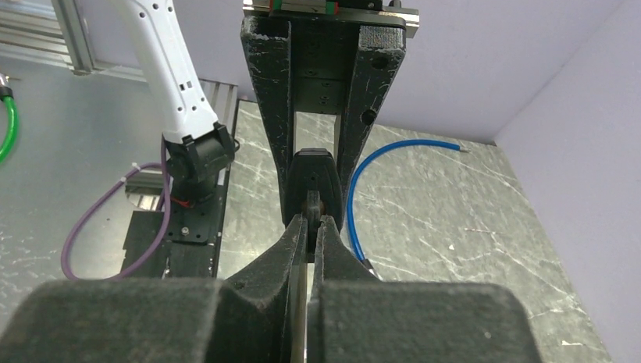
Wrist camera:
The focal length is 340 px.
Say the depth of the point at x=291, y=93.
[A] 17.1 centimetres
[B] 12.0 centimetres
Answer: A
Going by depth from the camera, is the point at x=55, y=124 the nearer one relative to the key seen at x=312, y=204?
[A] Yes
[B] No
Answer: B
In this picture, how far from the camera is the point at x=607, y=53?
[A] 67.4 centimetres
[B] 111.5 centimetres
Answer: A
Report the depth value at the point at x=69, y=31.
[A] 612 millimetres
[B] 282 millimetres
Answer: A
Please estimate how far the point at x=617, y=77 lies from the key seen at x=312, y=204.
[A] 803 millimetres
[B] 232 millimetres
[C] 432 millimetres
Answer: A
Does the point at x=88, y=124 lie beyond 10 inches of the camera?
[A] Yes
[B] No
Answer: A
